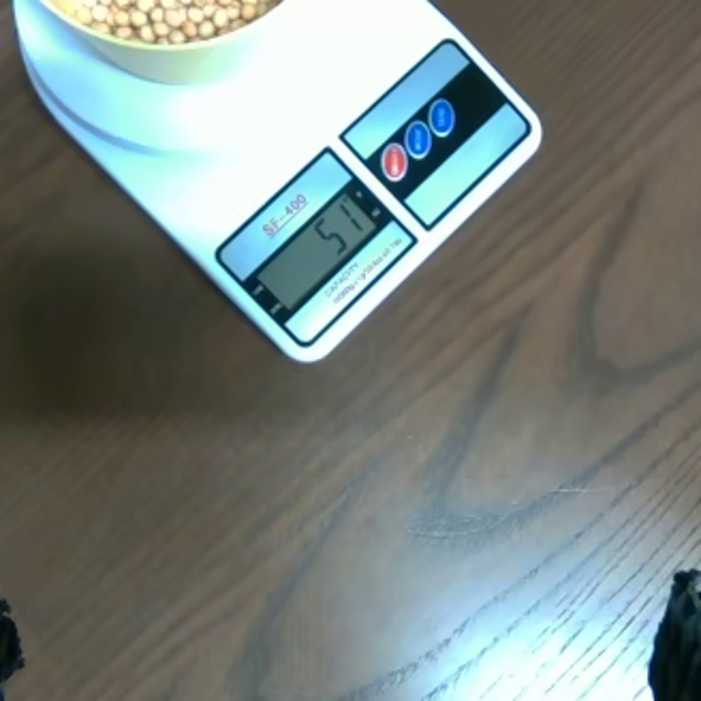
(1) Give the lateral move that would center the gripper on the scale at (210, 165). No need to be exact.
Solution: 5 cm left
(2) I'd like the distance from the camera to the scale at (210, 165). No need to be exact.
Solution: 29 cm
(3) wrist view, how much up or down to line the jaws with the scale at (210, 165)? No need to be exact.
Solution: 3 cm up
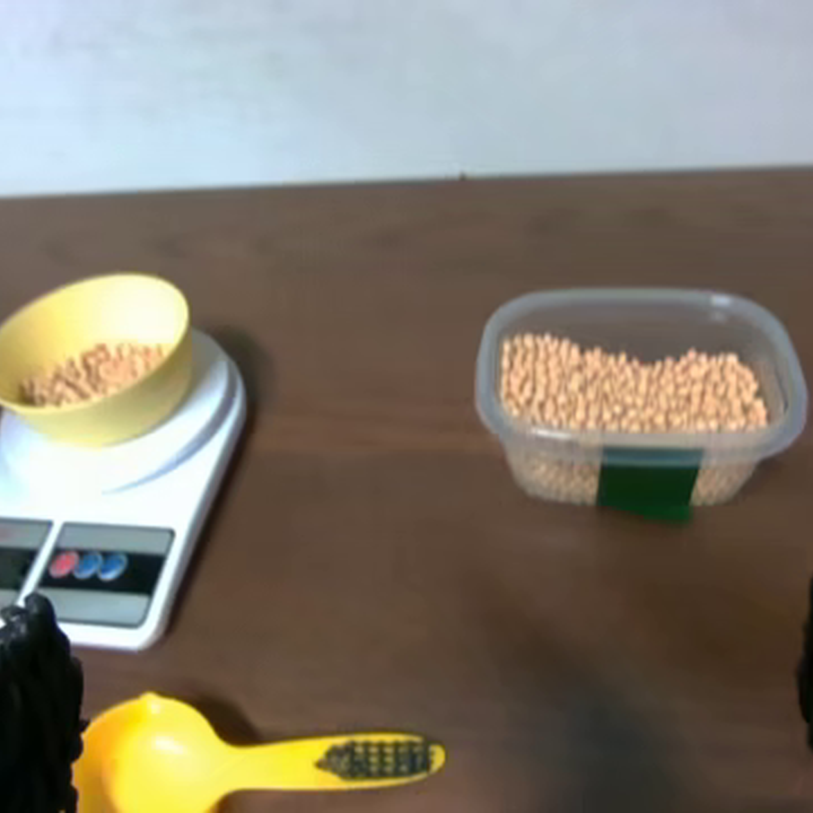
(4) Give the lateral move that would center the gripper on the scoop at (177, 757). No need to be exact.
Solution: 10 cm left
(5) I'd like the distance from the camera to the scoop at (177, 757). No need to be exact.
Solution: 31 cm
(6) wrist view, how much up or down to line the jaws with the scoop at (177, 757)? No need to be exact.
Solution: 19 cm down
